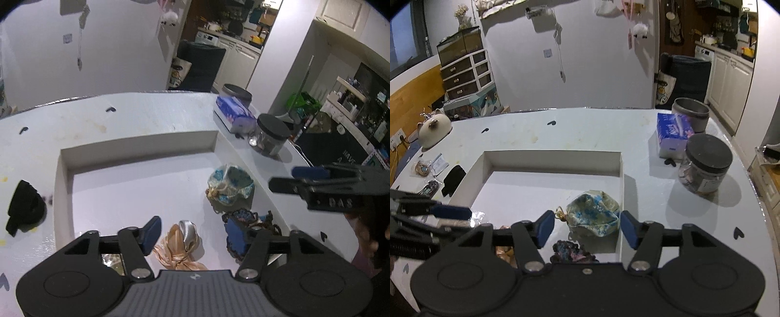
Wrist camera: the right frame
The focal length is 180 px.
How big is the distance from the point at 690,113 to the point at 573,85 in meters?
0.91

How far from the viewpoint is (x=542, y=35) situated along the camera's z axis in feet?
2.91

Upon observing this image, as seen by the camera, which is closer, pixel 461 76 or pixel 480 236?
pixel 480 236

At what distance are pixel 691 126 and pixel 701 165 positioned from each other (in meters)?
0.20

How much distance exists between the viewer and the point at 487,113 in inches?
44.44

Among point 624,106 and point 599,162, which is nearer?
point 599,162

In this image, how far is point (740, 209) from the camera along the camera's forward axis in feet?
0.85

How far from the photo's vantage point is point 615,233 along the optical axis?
10.52 inches

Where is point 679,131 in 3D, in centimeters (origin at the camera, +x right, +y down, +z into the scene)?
(19.5, -8.2, 35.0)

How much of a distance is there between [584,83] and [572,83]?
0.264ft

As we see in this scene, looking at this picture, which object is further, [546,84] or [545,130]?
[546,84]

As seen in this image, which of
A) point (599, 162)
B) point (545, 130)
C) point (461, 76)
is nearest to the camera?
point (599, 162)

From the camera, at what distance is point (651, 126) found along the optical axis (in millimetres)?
475

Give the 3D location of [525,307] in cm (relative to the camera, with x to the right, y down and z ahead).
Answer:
(-1.7, 3.7, 3.6)

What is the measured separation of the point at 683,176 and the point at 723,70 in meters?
2.21

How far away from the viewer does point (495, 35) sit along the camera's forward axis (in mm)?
872

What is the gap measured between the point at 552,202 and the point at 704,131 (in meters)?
0.45

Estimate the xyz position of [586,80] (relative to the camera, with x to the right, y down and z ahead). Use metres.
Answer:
(-0.018, -0.584, 1.082)

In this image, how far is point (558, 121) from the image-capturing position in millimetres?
535

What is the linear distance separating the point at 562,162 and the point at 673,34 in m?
3.12

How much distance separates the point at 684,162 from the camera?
31.1 cm

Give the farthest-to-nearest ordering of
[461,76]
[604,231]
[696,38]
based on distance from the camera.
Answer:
[696,38], [461,76], [604,231]

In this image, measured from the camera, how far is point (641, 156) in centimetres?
39.5
